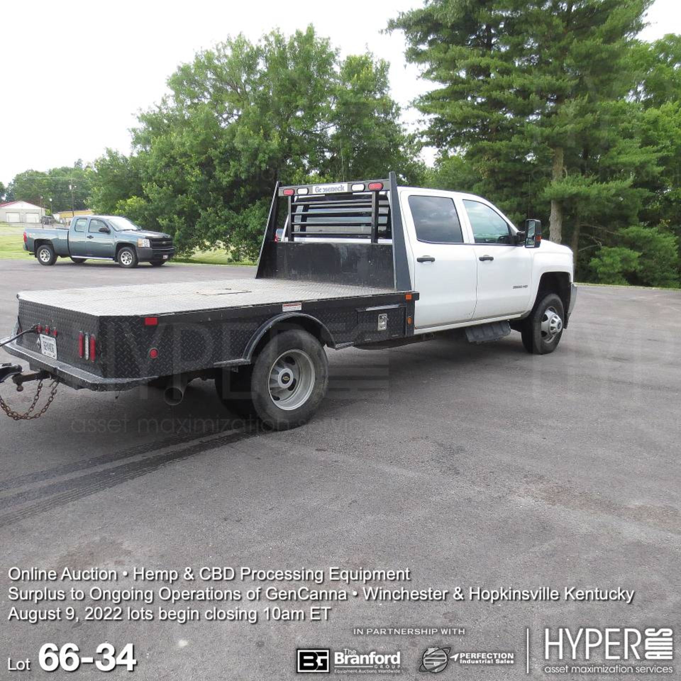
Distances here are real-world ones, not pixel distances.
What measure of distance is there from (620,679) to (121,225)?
24.3 m

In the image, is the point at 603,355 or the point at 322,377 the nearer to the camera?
the point at 322,377

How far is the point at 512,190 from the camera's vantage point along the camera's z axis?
28.1 m

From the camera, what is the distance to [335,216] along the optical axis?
23.7 feet

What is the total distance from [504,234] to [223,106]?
28289mm

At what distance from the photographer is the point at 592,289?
60.6ft

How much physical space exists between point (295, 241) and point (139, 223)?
2751 centimetres

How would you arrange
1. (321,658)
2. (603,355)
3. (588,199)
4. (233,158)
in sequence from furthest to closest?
(233,158) → (588,199) → (603,355) → (321,658)

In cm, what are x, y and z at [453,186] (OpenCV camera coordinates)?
(543, -742, 3125)

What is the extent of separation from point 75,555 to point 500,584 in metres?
2.16

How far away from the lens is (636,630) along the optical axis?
2840 millimetres

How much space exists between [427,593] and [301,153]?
31.1 meters

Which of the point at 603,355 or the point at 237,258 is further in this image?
the point at 237,258

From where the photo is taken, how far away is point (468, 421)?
577 cm

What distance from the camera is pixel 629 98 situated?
1284 inches

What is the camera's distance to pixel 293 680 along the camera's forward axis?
8.32 ft

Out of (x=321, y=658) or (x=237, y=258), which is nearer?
(x=321, y=658)

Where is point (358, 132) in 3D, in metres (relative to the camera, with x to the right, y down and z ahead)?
(0.91, -10.31, 32.12)

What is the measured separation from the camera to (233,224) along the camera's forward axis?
3164 centimetres

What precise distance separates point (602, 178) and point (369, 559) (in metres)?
28.5

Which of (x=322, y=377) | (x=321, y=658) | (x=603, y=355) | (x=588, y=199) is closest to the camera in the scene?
(x=321, y=658)

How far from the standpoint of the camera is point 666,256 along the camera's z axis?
28.5 m

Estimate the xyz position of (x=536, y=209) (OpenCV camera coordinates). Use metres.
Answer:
(8.68, -5.78, 28.66)
